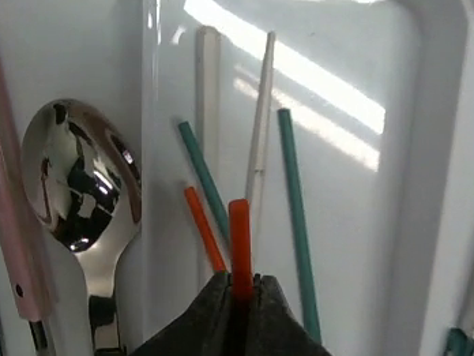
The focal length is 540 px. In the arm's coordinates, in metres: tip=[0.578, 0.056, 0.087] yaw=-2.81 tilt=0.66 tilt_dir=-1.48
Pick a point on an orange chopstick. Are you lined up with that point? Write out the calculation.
Orange chopstick: pixel (196, 208)
Spot straight below the gripper: (225, 231)
Gap right in the image ≈ -0.010 m
Gap up in the image ≈ 0.010 m
Image right, in the arm's axes = (cos(yaw), sin(yaw)) = (cos(-2.81), sin(-2.81)) = (-0.946, -0.326)
Image up, in the arm's axes = (-sin(yaw), cos(yaw)) = (0.326, -0.946)
Move = gap right * image right + gap up * image up = -0.010 * (-0.946, -0.326) + 0.010 * (0.326, -0.946) = (0.013, -0.006) m
Target = tip + move = (0.578, 0.056) + (0.013, -0.006) = (0.591, 0.050) m
Distance to move = sqrt(0.013^2 + (-0.006)^2) = 0.014 m
Lined up (within 0.02 m)? 0.014 < 0.02, so yes
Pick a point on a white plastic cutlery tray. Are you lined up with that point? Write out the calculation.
White plastic cutlery tray: pixel (395, 64)
Spot straight below the gripper: (225, 231)
Gap right in the image ≈ 0.066 m
Gap up in the image ≈ 0.063 m
Image right, in the arm's axes = (cos(yaw), sin(yaw)) = (cos(-2.81), sin(-2.81)) = (-0.946, -0.326)
Image up, in the arm's axes = (-sin(yaw), cos(yaw)) = (0.326, -0.946)
Move = gap right * image right + gap up * image up = 0.066 * (-0.946, -0.326) + 0.063 * (0.326, -0.946) = (-0.042, -0.081) m
Target = tip + move = (0.578, 0.056) + (-0.042, -0.081) = (0.536, -0.025) m
Distance to move = sqrt((-0.042)^2 + (-0.081)^2) = 0.091 m
Lined up (within 0.02 m)? 0.091 >= 0.02, so no
